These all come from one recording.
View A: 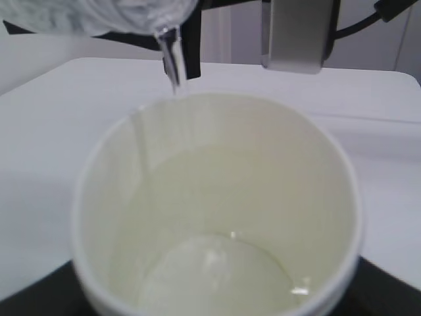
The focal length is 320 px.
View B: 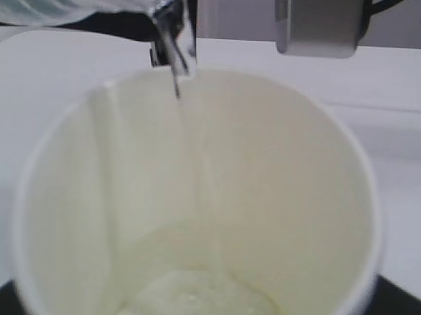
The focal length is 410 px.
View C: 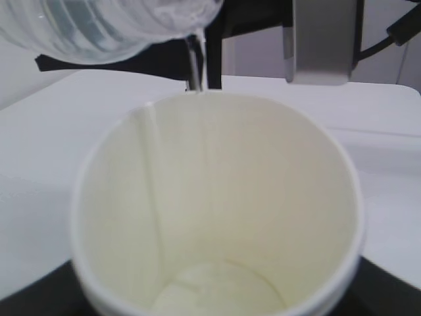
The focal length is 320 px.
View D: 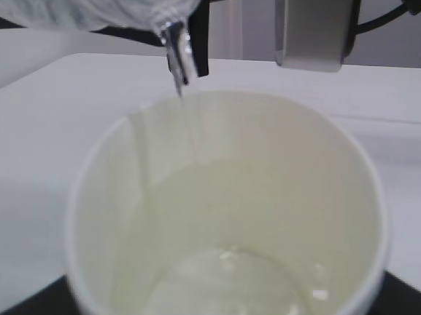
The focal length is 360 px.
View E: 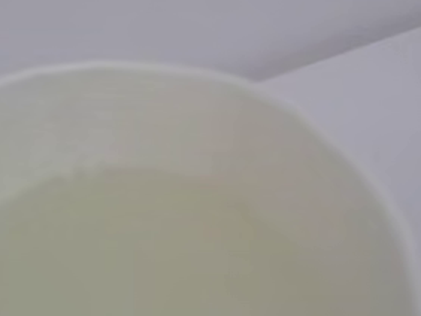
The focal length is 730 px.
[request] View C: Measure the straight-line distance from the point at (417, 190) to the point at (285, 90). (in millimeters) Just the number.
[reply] 261
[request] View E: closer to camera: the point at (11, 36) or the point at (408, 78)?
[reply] point at (11, 36)
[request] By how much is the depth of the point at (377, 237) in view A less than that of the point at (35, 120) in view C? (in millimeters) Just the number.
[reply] 214
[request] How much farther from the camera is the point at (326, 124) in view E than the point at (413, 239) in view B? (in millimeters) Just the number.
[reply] 155
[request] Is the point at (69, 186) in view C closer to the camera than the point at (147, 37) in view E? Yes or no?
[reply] yes
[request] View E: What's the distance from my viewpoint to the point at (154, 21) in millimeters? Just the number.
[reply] 409
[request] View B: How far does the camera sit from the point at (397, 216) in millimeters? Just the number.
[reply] 266
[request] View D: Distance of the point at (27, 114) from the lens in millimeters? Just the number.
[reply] 434
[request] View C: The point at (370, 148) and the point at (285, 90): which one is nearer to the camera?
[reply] point at (370, 148)
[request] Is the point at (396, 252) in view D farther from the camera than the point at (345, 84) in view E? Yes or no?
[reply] no
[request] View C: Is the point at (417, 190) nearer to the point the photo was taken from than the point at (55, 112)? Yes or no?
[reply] yes
